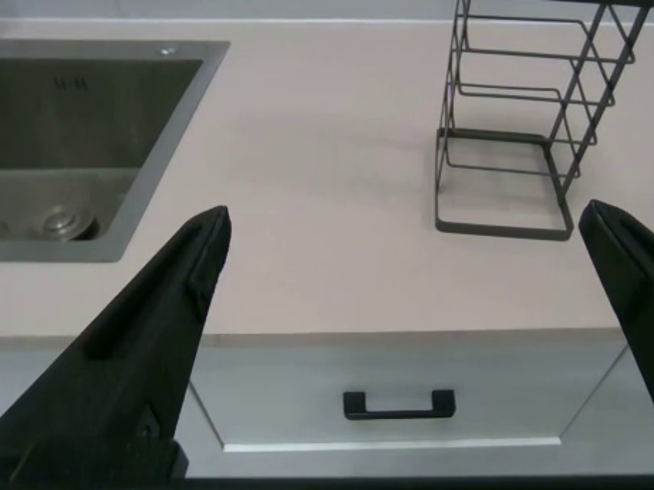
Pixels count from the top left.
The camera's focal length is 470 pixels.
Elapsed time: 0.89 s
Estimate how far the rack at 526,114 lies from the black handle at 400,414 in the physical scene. Roughly 0.350 m.
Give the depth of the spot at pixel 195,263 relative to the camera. The depth is 0.106 m.
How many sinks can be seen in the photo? There is one sink.
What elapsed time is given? The elapsed time is 0.89 s.
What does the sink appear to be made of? Stainless steel
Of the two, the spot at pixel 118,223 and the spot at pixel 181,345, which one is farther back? The spot at pixel 118,223 is the more distant one.
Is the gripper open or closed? Open
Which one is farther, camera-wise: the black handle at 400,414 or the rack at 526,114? Probably the rack.
